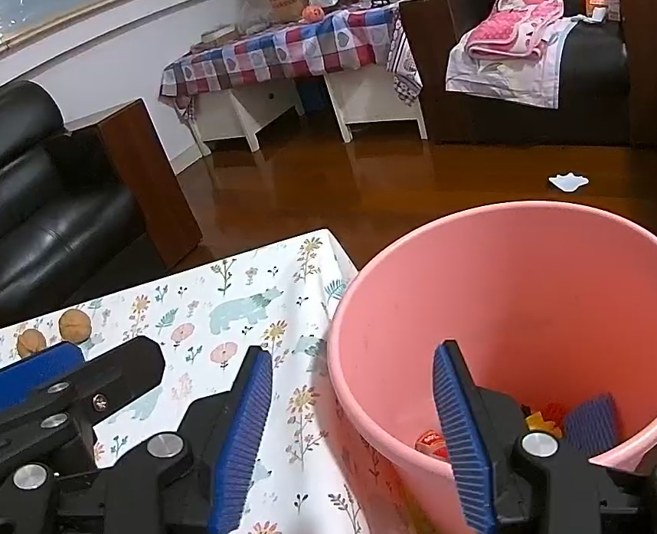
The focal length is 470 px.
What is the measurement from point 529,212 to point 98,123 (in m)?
1.219

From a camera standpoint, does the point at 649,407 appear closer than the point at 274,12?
Yes

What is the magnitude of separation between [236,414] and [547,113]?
148.9cm

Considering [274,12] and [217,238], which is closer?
[217,238]

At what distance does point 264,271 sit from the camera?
415 mm

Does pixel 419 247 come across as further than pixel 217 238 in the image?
No

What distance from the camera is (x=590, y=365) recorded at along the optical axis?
13.54 inches

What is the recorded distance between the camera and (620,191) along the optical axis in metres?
1.092

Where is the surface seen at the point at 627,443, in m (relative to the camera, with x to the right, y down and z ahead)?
(0.125, 0.078, 0.161)

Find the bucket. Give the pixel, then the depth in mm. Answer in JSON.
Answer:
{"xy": [517, 312], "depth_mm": 370}

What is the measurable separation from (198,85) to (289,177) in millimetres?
714

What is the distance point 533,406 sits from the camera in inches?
15.96

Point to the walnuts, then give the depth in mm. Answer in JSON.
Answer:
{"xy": [75, 324], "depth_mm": 408}

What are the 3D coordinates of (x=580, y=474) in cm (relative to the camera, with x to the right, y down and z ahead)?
(4.2, 3.6, 6.6)

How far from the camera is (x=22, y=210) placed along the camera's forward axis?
53.25 inches

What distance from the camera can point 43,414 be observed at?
0.101 m

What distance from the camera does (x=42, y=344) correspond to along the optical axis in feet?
1.345

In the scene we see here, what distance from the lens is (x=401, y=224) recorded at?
1340 mm

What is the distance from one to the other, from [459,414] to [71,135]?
1527 millimetres
